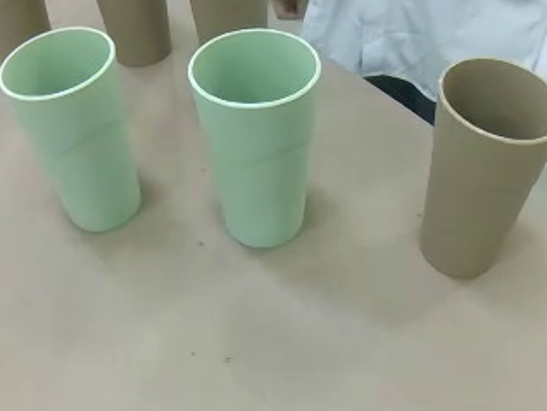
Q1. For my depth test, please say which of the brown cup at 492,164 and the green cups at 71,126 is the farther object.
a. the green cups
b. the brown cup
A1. a. the green cups

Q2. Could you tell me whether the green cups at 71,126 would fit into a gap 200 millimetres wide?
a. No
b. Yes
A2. b. Yes

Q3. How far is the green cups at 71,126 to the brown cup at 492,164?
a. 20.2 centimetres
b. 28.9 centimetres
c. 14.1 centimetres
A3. b. 28.9 centimetres

